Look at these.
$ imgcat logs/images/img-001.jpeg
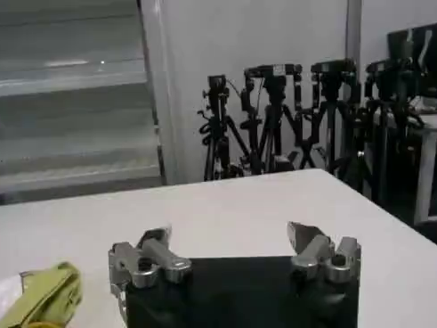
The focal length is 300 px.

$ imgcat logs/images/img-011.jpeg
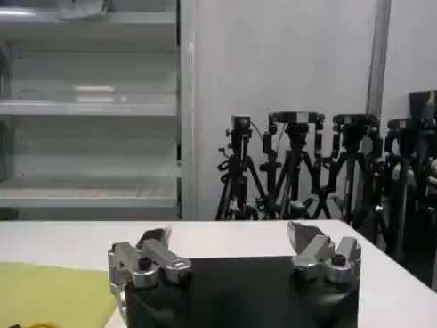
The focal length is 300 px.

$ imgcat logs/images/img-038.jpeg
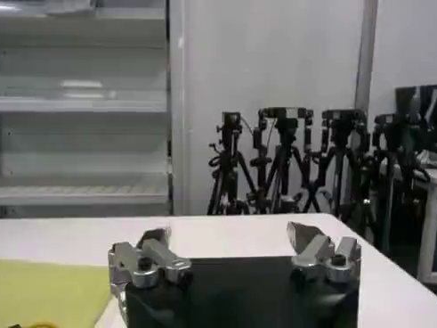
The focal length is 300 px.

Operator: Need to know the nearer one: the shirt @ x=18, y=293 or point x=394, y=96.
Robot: The shirt @ x=18, y=293
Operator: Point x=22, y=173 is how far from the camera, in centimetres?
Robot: About 152.9 cm
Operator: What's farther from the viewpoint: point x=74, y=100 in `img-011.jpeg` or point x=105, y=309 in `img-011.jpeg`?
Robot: Point x=74, y=100 in `img-011.jpeg`
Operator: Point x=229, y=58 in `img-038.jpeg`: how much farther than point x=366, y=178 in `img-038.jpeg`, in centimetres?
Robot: About 38.5 cm
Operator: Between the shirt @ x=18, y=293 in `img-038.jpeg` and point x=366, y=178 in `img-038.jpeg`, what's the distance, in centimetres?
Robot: About 131.1 cm
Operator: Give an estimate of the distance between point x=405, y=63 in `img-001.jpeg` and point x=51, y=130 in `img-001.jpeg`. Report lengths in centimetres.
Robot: About 167.1 cm
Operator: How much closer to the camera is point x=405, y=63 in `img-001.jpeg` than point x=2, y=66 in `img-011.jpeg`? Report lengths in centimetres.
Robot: 27.9 cm
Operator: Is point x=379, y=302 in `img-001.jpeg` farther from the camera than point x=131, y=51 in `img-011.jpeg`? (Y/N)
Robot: N
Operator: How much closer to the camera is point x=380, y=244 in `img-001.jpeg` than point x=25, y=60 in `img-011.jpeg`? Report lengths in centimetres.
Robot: 108.9 cm
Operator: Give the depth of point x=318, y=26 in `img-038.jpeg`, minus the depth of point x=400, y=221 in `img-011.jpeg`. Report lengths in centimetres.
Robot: 44.3 cm
